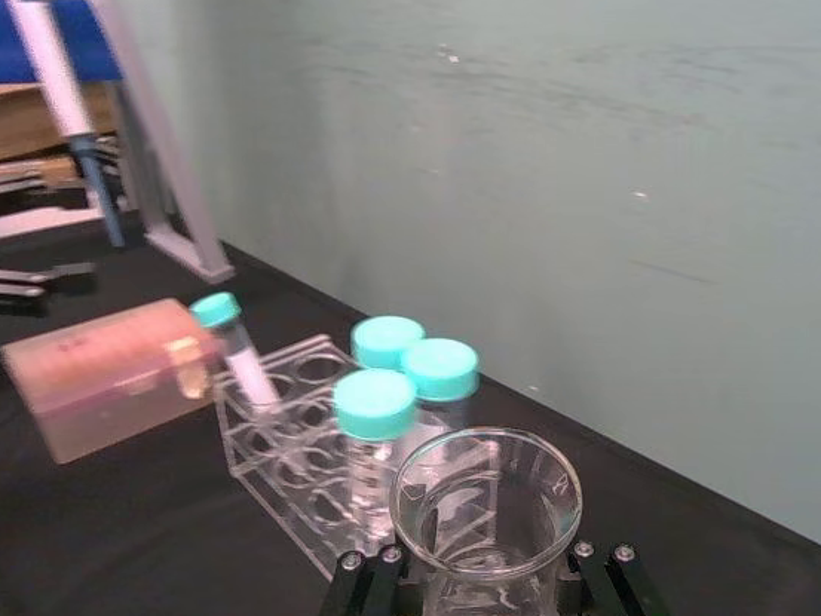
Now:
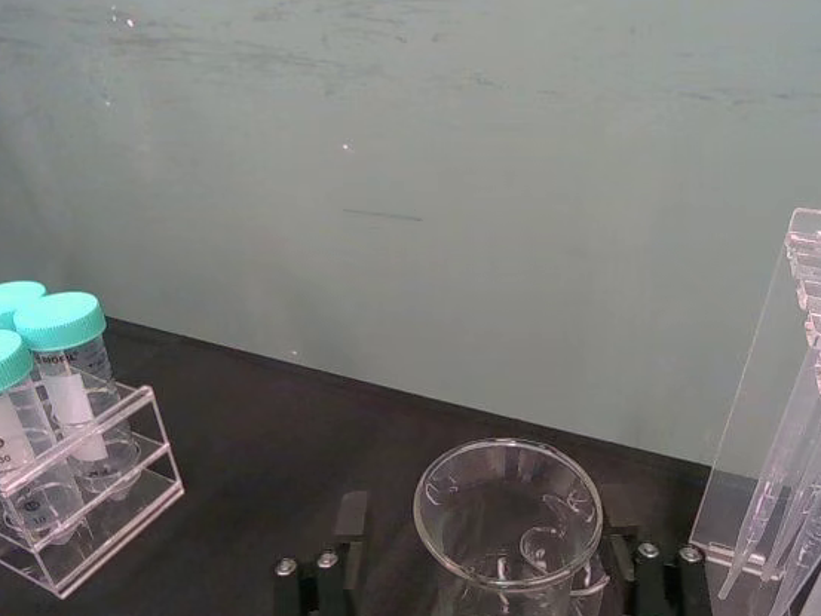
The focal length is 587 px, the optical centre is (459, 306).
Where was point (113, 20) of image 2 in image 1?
[440, 55]
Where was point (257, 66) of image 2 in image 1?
[566, 105]
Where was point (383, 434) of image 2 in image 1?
[704, 546]
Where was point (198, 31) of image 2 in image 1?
[514, 69]
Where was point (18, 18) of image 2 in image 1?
[361, 52]
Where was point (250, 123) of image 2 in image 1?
[545, 160]
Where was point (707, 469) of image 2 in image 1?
out of view
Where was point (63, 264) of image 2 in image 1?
[343, 263]
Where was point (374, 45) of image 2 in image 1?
[700, 93]
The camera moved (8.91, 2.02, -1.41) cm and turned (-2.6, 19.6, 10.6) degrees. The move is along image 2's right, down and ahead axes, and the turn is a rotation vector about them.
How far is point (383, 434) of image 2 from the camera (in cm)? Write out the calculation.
In image 1: (704, 546)
Lens distortion: small
Corrected for the turn = (704, 546) rotated by (2.6, -19.6, -10.6) degrees = (522, 470)
Shift in x = 522 - 383 = 139 px
Pixels from centre = 522 - 459 = 63 px
Depth = (focal length * move right - pixels from centre * move ahead) / shift = (587 * 8.91 - 63 * (-1.41)) / 139 = (5230.17 - (-88.83)) / 139 = 5319 / 139 = 38.3 cm
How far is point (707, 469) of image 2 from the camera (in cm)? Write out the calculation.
In image 1: out of view, so can't triangulate
Estimated depth ≈ 35.3 cm
